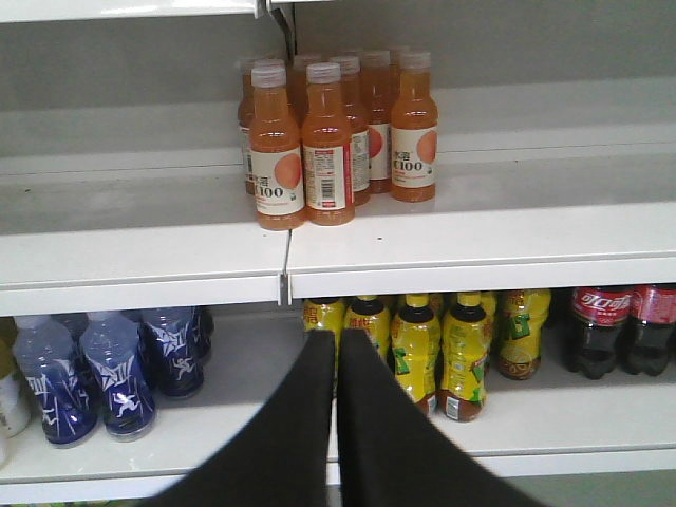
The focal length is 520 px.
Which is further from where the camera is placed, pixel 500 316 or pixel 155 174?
pixel 155 174

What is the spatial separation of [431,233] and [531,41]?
377 mm

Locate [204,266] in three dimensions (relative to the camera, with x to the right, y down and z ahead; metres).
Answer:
(-0.148, 0.035, 0.591)

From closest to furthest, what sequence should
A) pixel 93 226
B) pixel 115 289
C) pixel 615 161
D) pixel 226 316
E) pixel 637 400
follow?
pixel 115 289 → pixel 93 226 → pixel 637 400 → pixel 615 161 → pixel 226 316

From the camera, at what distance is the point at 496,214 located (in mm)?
679

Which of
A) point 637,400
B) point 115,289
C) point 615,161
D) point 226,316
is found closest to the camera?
point 115,289

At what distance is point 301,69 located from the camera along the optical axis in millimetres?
648

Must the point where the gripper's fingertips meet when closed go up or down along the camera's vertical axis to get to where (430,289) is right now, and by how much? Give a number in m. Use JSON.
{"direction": "down", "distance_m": 0.030}

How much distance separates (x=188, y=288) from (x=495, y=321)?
47.4 cm

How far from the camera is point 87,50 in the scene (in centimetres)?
79.5

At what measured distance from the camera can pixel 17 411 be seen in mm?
747

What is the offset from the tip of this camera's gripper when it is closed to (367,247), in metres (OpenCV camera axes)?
(0.037, -0.016, 0.495)

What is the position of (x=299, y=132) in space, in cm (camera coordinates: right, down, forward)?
(-4.4, -12.7, 64.3)

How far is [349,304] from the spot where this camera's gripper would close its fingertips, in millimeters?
627

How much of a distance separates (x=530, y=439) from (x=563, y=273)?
0.908 feet

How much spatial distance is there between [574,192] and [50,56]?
0.80 m

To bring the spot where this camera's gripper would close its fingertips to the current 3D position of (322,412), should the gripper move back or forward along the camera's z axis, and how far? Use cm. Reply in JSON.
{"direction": "back", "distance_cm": 3.9}

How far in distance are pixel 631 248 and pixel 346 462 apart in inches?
23.14

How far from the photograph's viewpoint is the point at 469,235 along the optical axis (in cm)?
63.0

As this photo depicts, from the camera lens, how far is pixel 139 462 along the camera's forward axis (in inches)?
28.05

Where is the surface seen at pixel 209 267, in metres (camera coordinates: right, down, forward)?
(-0.141, 0.036, 0.588)

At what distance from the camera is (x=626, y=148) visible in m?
0.86

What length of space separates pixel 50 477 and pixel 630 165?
948mm

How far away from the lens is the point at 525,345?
0.79 metres

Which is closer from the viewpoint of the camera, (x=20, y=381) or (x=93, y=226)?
(x=93, y=226)

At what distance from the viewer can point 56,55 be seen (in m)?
0.80
